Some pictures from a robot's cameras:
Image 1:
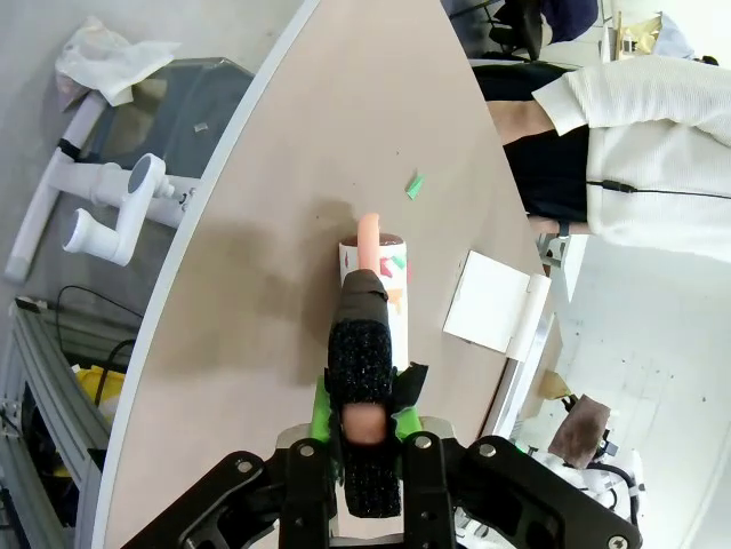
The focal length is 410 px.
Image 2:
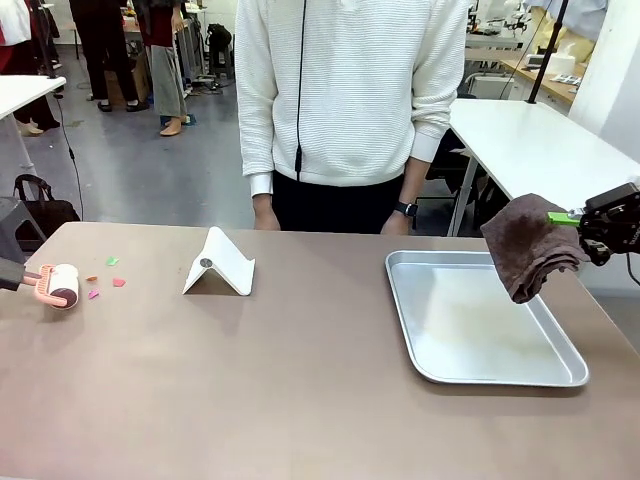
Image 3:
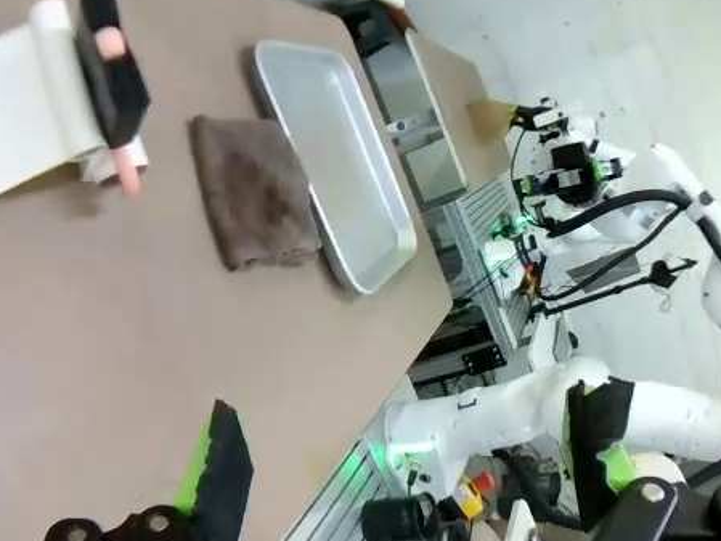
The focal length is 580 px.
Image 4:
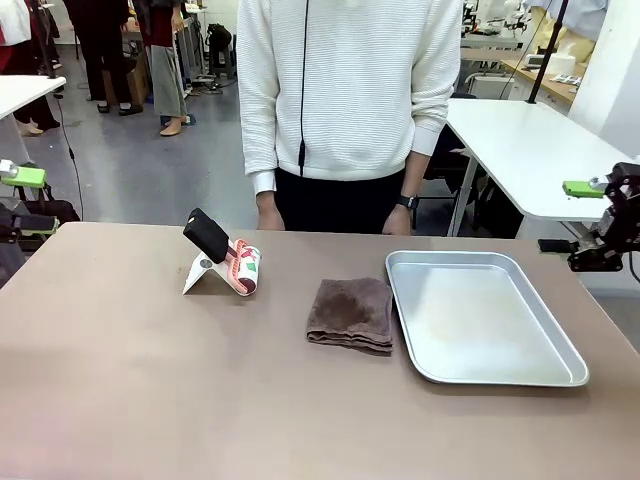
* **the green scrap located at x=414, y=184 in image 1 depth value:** 33.4 cm
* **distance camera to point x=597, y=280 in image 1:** 370.4 cm
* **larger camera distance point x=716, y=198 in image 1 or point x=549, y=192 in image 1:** Point x=549, y=192 in image 1
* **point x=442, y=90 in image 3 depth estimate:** 209.3 cm
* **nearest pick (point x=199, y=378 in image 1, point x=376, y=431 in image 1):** Point x=376, y=431 in image 1
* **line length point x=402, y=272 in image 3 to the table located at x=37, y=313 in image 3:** 64.8 cm
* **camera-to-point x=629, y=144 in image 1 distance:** 56.3 cm
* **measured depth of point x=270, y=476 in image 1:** 10.1 cm
